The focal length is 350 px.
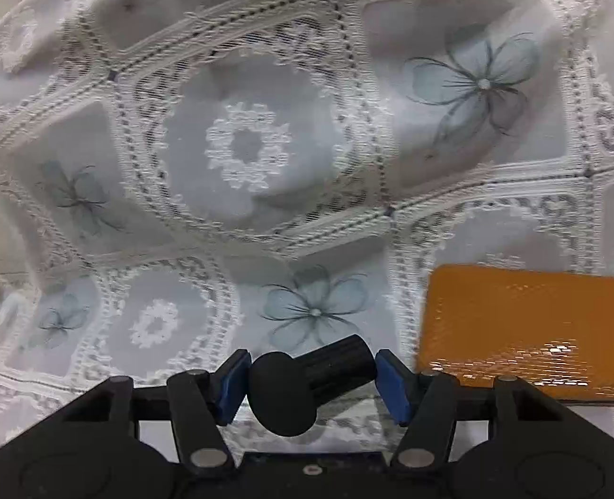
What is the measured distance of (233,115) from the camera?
0.17m

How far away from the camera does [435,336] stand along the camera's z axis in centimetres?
18.3

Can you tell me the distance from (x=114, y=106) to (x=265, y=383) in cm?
16.5

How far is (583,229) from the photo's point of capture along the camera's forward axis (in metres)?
0.16

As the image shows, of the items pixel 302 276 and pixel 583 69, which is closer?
pixel 583 69

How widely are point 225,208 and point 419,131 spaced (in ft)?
0.36

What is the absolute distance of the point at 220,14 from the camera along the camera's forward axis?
14.0 centimetres

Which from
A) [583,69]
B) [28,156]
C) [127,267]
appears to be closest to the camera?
[583,69]

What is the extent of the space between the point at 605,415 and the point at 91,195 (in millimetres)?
333

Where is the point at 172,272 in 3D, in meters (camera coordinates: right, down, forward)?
(-0.103, 0.017, 0.258)

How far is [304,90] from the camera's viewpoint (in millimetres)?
166

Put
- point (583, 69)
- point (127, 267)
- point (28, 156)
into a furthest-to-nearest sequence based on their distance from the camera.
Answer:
1. point (127, 267)
2. point (28, 156)
3. point (583, 69)

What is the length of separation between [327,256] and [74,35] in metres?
0.21

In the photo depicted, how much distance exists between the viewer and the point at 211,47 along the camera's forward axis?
0.499 ft

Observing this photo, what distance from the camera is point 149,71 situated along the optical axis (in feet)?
0.53

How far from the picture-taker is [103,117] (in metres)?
0.17

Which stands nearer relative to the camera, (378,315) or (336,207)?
(336,207)

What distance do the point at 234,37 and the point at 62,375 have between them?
27.8cm

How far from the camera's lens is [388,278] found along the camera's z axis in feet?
0.75

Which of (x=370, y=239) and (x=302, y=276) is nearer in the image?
(x=370, y=239)

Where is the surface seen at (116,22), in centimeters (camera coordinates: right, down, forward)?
(-10.0, -12.1, 13.9)

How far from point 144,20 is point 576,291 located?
28.3cm

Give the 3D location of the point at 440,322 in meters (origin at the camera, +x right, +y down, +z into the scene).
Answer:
(0.075, 0.040, 0.187)
